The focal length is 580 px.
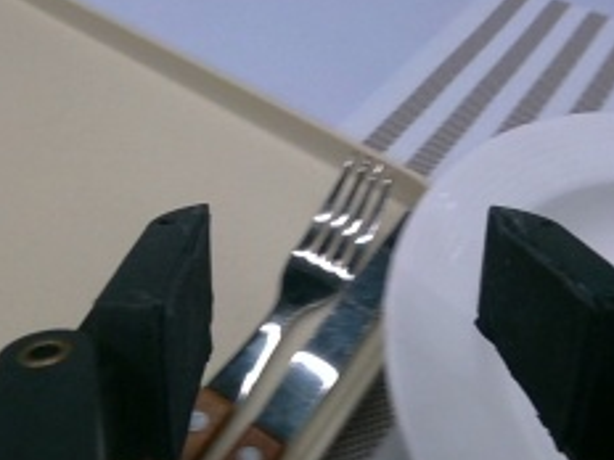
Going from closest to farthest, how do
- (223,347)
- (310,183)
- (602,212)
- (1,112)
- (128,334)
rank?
(128,334) < (223,347) < (602,212) < (310,183) < (1,112)

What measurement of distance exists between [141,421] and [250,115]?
0.653ft

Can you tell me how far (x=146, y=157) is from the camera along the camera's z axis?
0.247 metres

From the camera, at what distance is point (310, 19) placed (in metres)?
0.323

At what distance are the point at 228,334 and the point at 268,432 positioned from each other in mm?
38

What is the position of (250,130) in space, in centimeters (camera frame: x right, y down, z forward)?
(-2.6, -4.5, 25.8)

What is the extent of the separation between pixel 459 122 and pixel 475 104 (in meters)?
0.018

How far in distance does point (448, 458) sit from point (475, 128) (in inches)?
6.64

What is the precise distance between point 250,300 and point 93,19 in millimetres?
181

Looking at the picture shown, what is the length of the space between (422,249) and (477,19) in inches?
7.98

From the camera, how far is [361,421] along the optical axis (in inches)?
7.26

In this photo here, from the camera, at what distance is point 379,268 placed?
212 millimetres

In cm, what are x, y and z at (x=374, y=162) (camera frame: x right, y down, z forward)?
(2.7, -2.8, 23.4)

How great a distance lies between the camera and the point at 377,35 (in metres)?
0.315

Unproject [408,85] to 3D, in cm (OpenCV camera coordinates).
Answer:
(5.1, -7.3, 28.8)

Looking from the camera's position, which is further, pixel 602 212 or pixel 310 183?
pixel 310 183

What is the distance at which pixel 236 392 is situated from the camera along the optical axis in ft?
0.599

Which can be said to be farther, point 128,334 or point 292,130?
point 292,130

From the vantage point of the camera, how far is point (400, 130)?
267 mm

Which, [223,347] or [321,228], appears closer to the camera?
[223,347]

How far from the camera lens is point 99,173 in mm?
241

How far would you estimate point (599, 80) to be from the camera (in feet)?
0.973

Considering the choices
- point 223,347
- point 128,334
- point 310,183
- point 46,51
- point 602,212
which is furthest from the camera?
point 46,51
